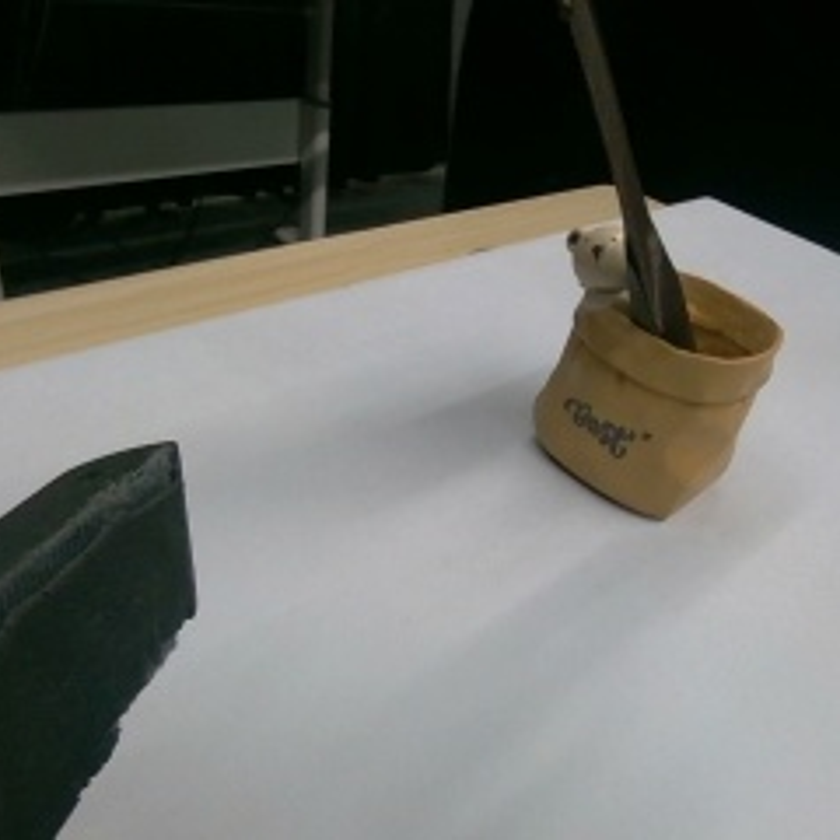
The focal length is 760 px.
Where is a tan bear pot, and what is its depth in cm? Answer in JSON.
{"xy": [638, 404], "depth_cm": 28.1}
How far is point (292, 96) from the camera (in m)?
1.79
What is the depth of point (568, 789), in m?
0.21
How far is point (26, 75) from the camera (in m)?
1.51
